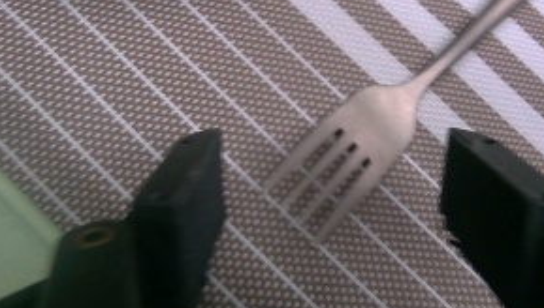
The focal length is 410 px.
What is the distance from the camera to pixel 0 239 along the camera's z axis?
10.0 centimetres

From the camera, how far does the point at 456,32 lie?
0.131m

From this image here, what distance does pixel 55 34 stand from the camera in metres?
0.115

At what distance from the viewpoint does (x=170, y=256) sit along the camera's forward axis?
0.226 feet

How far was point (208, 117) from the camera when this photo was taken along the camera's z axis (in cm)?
11.6

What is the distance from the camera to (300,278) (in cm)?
11.0

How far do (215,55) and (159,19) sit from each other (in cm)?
1.9

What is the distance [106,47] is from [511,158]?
0.345 feet

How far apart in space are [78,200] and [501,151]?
100 mm

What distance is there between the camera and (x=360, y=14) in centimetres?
12.8

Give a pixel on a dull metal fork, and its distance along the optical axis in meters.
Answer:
(369, 136), 0.120 meters

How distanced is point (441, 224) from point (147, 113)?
0.294ft

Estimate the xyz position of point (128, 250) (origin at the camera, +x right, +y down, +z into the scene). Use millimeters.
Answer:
(-21, 14, 63)

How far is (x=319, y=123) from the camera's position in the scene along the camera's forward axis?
119 mm

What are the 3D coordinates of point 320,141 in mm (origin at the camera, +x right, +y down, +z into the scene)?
(14, -4, 118)
